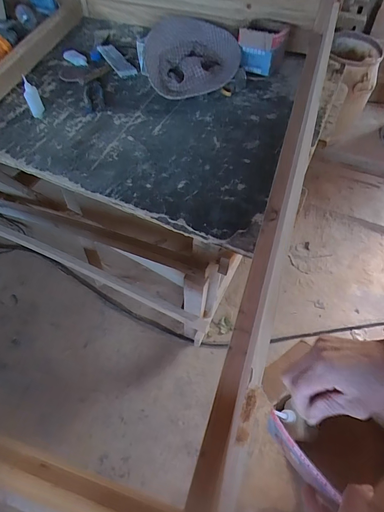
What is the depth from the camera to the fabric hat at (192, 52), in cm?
95.9
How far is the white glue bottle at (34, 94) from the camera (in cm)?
85.9
